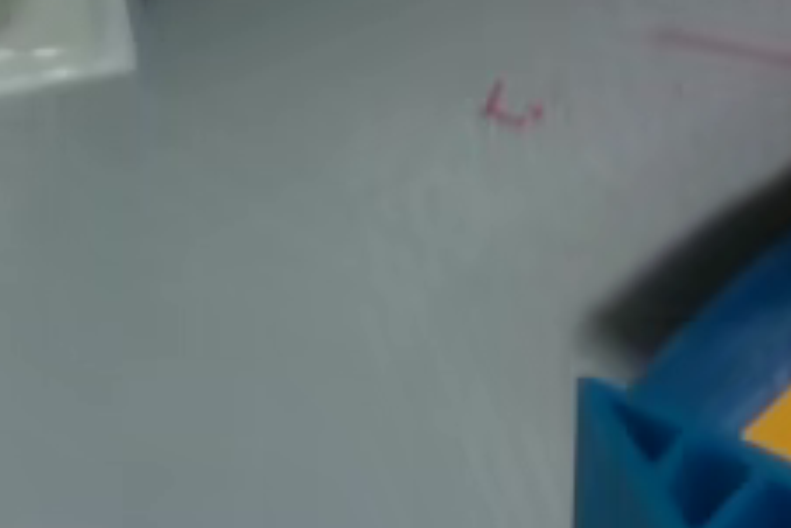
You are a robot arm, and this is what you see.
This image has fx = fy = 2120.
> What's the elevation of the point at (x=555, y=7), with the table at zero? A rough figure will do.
0 millimeters.
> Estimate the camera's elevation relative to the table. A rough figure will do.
404 millimeters.
